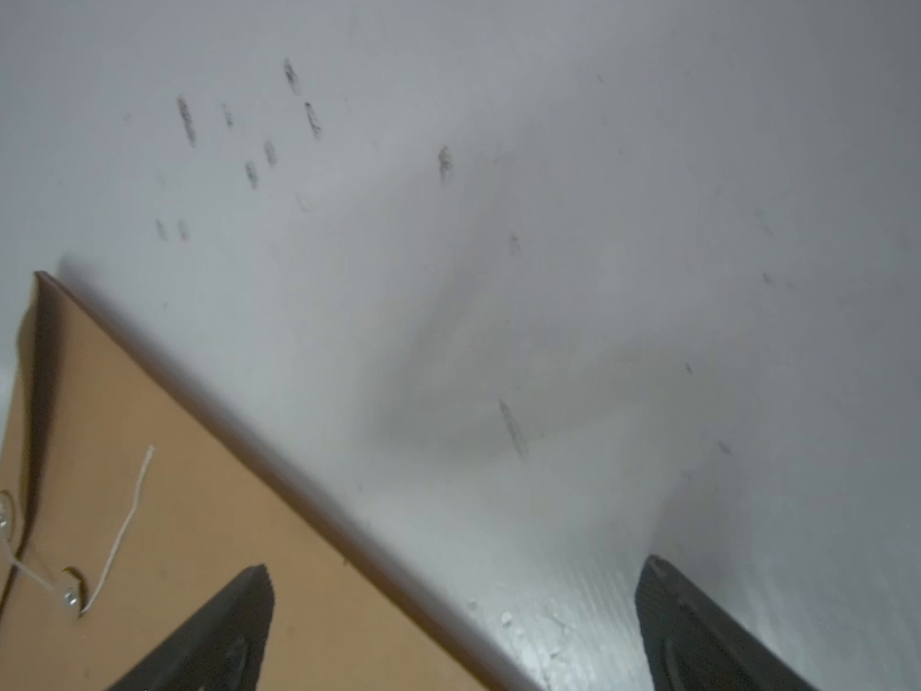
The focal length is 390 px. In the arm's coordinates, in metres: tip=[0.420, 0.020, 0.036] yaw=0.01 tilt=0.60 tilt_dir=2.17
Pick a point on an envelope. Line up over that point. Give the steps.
Envelope: at (213, 523)
Spot straight below the gripper: (461, 539)
Gap right in the picture ≈ -0.099 m
Gap up in the picture ≈ -0.010 m (measured parallel to the ground, though from here the point appears above the landing spot)
Picture right, in the arm's axes = (cos(yaw), sin(yaw)) = (cos(0.01), sin(0.01)) = (1.000, 0.010)
Picture up, in the arm's axes = (-sin(yaw), cos(yaw)) = (-0.010, 1.000)
Move = gap right × picture right + gap up × picture up = -0.099 × (1.000, 0.010) + (-0.010) × (-0.010, 1.000) = (-0.099, -0.011) m
New position = tip + move = (0.420, 0.020) + (-0.099, -0.011) = (0.321, 0.009) m
Distance to move = √((-0.099)² + (-0.011)²) = 0.100 m
Lined up before moving (within 0.02 m)? 0.100 ≥ 0.02, so no
